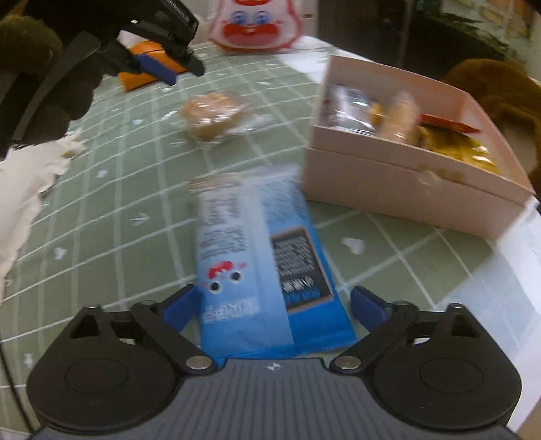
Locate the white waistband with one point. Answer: This photo doesn't show any white waistband.
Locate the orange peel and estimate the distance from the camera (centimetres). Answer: I don't see any orange peel in this image.
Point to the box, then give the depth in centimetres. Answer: (x=405, y=190), 16.5 cm
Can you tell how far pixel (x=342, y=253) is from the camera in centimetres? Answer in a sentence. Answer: Seen from the camera, pixel (x=342, y=253) lies at a depth of 17.5 cm.
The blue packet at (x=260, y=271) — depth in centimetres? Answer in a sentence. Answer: The blue packet at (x=260, y=271) is at a depth of 14.2 cm.
